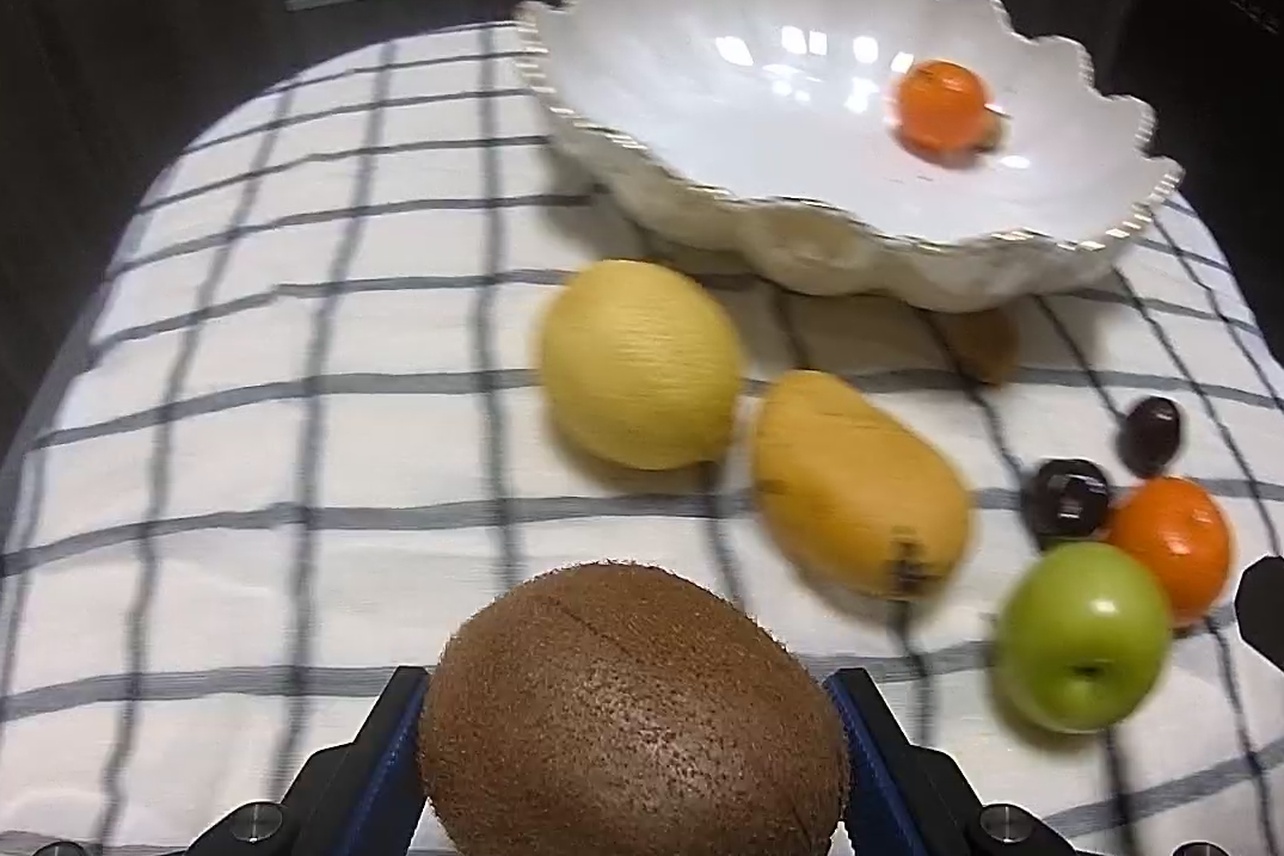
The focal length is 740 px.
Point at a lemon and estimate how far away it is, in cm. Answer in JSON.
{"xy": [640, 363], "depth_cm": 18.4}
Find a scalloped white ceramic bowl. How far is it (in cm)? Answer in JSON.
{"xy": [727, 93], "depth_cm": 33.7}
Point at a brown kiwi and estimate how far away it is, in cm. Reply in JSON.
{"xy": [634, 767], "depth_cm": 8.2}
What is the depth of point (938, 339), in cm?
25.3
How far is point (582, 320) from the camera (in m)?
0.189
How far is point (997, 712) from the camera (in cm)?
17.5
